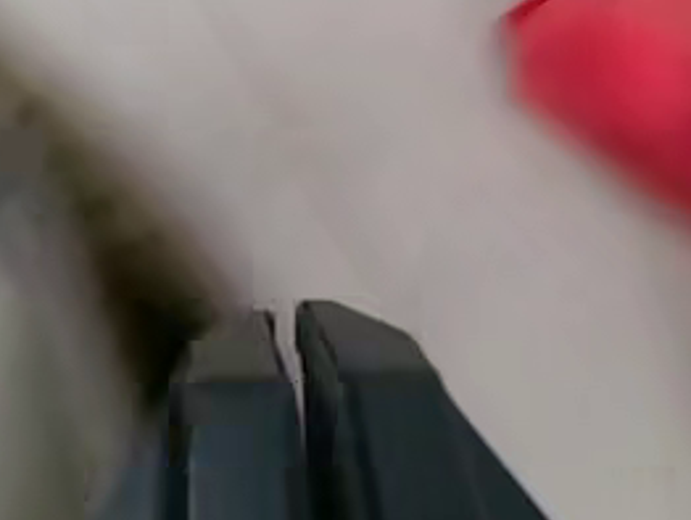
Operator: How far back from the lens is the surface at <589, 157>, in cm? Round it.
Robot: 46 cm, roughly.
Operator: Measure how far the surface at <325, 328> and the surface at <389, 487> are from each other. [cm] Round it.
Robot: 2 cm or so.
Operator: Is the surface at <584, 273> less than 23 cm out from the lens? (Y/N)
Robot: N
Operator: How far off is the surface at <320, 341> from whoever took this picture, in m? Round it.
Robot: I'd say 0.08 m.
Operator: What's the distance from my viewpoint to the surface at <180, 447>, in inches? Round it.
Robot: 3 in or so.
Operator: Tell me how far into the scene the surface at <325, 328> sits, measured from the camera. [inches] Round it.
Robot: The surface at <325, 328> sits about 3 in away.
